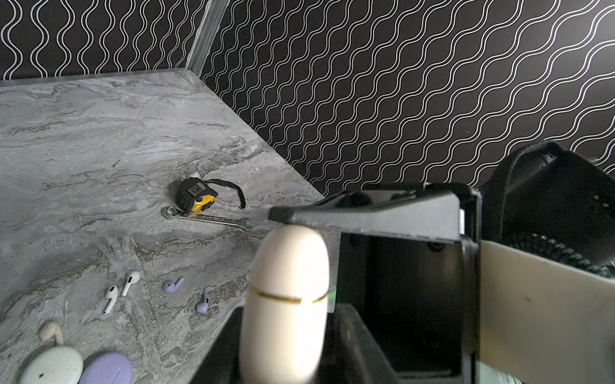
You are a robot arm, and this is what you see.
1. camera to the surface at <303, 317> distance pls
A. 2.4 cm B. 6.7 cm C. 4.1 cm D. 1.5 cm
B. 6.7 cm
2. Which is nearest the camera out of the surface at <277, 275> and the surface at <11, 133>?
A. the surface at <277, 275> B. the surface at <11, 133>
A. the surface at <277, 275>
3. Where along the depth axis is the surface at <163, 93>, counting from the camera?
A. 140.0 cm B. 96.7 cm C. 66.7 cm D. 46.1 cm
C. 66.7 cm
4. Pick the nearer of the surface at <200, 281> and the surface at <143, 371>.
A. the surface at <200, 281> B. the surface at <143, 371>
B. the surface at <143, 371>
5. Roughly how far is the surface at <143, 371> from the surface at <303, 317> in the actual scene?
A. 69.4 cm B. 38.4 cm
B. 38.4 cm
